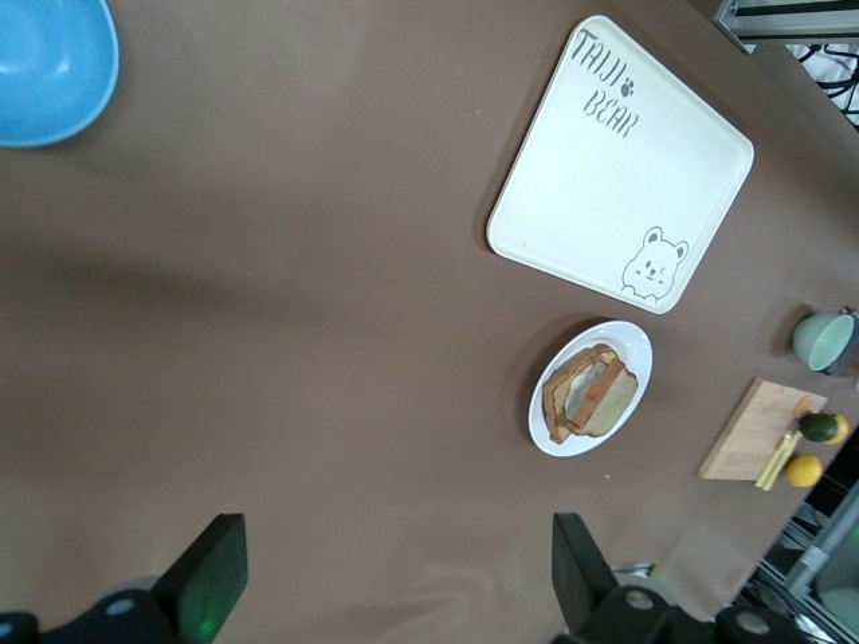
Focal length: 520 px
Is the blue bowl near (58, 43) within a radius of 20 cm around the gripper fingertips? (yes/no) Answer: No.
